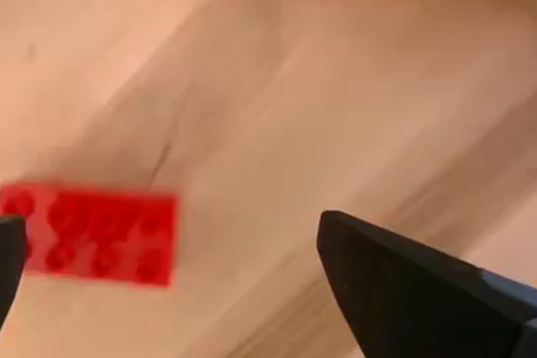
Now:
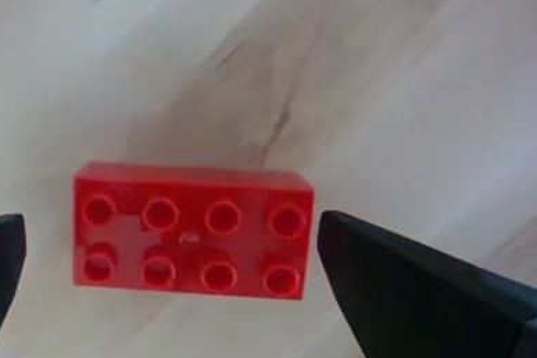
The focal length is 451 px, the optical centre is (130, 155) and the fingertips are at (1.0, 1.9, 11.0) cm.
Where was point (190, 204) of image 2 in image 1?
[96, 211]
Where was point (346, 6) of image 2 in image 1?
[209, 70]
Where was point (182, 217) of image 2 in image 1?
[89, 220]
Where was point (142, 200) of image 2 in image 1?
[57, 207]
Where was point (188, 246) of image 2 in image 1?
[93, 242]
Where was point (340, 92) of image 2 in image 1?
[210, 131]
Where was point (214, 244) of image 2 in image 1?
[112, 242]
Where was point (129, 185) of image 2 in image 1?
[47, 195]
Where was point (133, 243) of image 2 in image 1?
[49, 238]
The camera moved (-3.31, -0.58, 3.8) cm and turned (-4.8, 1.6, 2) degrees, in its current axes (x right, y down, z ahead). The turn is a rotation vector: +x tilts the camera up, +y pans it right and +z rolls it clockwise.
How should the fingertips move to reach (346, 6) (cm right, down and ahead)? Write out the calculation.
In image 1: (209, 70)
Lens distortion: small
Corrected for the turn = (209, 70) rotated by (4.8, -1.6, -2) degrees = (194, 28)
Parallax in x = 194 - 346 = -152 px
Pixels from centre = 194 - 130 = 64 px
Depth = (focal length * move right - pixels from centre * move ahead) / parallax = (451 * (-3.31) - 64 * 3.8) / (-152) = (-1492.81 - 243.2) / (-152) = -1736.01 / (-152) = 11.4 cm
Right of the camera = (x - centre x) * depth / focal length = (346 - 130) * 11.4 / 451 = 5.5 cm
Down from the camera = (y - centre y) * depth / focal length = (6 - 155) * 11.4 / 451 = -3.8 cm
From the fingertips = (right, down, depth) - fingertips = (5.5, -3.8, 11.4) - (1.0, 1.9, 11.0) = (4.5, -5.7, 0.4) cm
Would closing now pinch that exact spot? no
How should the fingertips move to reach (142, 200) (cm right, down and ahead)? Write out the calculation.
In image 1: (57, 207)
Lens distortion: small
Corrected for the turn = (57, 207) rotated by (4.8, -1.6, -2) degrees = (46, 172)
Parallax in x = 46 - 142 = -96 px
Pixels from centre = 46 - 130 = -84 px
Depth = (focal length * move right - pixels from centre * move ahead) / parallax = (451 * (-3.31) - (-84) * 3.8) / (-96) = (-1492.81 - (-319.2)) / (-96) = -1173.61 / (-96) = 12.2 cm
Right of the camera = (x - centre x) * depth / focal length = (142 - 130) * 12.2 / 451 = 0.3 cm
Down from the camera = (y - centre y) * depth / focal length = (200 - 155) * 12.2 / 451 = 1.2 cm
From the fingertips = (right, down, depth) - fingertips = (0.3, 1.2, 12.2) - (1.0, 1.9, 11.0) = (-0.7, -0.7, 1.2) cm
Would closing now pinch that exact spot? maybe
